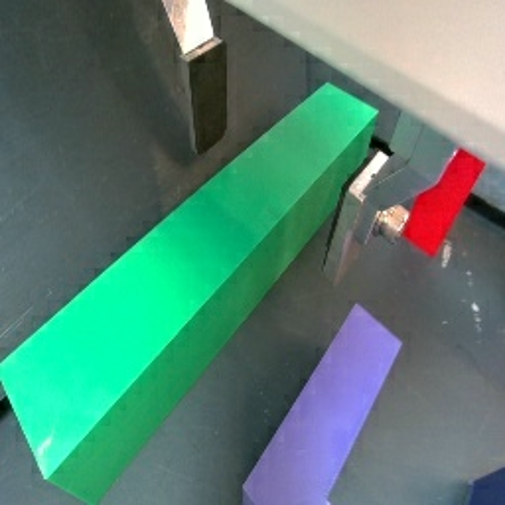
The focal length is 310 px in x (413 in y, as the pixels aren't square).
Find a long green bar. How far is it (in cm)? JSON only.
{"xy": [91, 387], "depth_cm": 9.8}
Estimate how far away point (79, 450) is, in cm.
9.3
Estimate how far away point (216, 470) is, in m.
0.12
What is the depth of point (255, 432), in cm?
12.8
